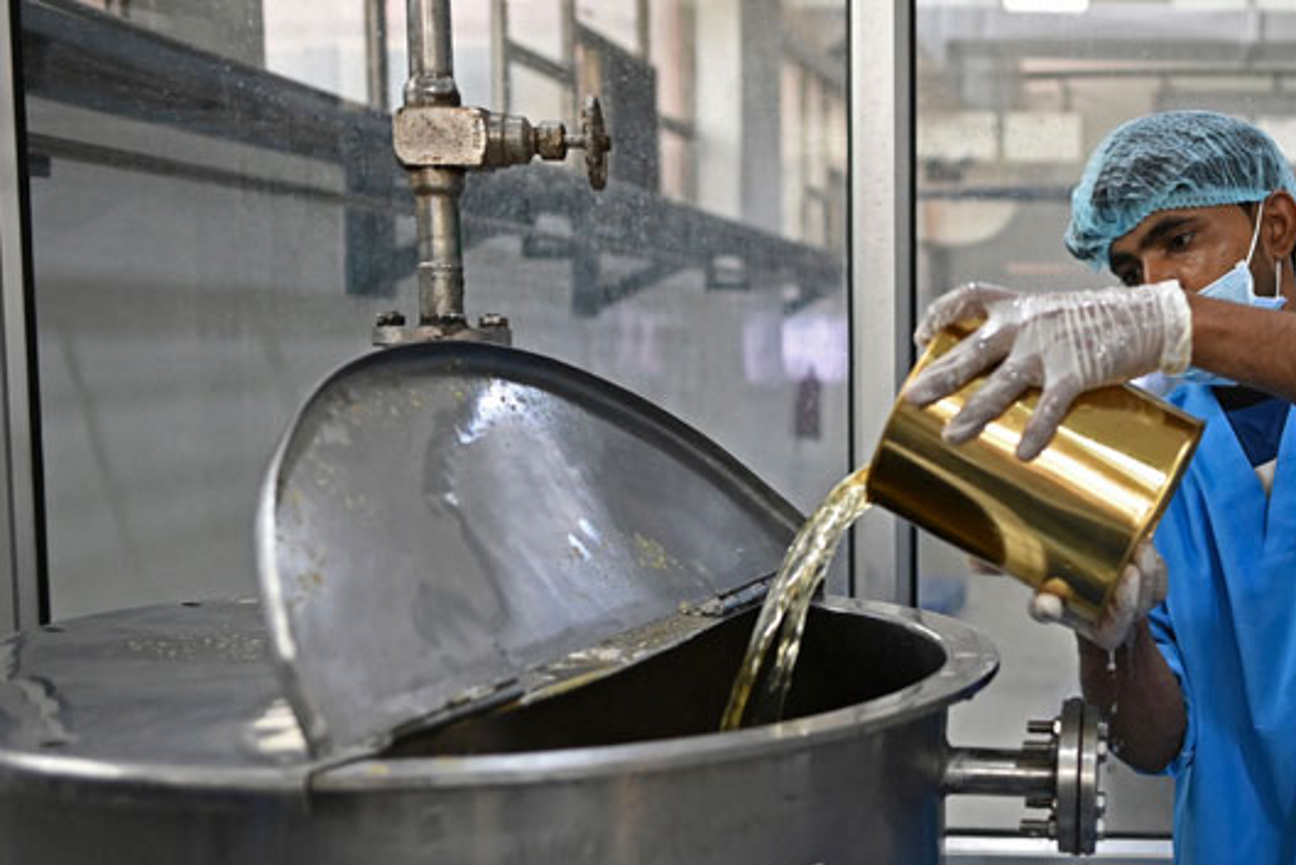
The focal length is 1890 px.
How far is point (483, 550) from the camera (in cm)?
159.1
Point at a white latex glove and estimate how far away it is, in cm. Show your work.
Position in the image: (1049, 349)
Edges: (907, 385), (1189, 319)
Apparent size = √((1189 - 907)² + (385 - 319)²) = 290 px
Physical size ≈ 24.4 cm
Depth = focal length × physical size / apparent size = 1890 × 24.4 / 290 = 159.0 cm
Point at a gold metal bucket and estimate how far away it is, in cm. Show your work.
Position in the image: (1042, 493)
Edges: (870, 469), (1172, 496)
Apparent size = √((1172 - 870)² + (496 - 469)²) = 303 px
Physical size ≈ 25.6 cm
Depth = focal length × physical size / apparent size = 1890 × 25.6 / 303 = 159.7 cm
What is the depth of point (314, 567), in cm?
140.7
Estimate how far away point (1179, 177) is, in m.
2.011
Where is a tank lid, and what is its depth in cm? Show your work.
Position in the image: (488, 540)
Edges: (263, 579), (777, 496)
Apparent size = √((777 - 263)² + (579 - 496)²) = 521 px
Physical size ≈ 44.2 cm
Depth = focal length × physical size / apparent size = 1890 × 44.2 / 521 = 160.3 cm
